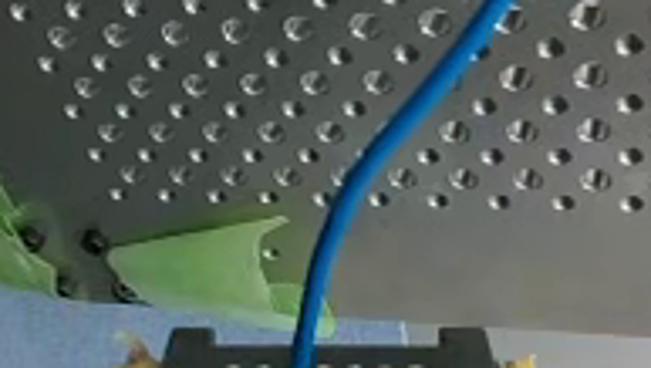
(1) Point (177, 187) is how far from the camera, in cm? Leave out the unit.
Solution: 36.5
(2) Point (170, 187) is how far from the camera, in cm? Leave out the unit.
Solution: 36.6
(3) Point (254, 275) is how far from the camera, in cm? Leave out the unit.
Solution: 36.9
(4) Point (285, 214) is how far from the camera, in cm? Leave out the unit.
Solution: 36.0
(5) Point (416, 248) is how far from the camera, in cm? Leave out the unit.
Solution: 35.7
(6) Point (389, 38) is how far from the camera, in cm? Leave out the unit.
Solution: 29.3
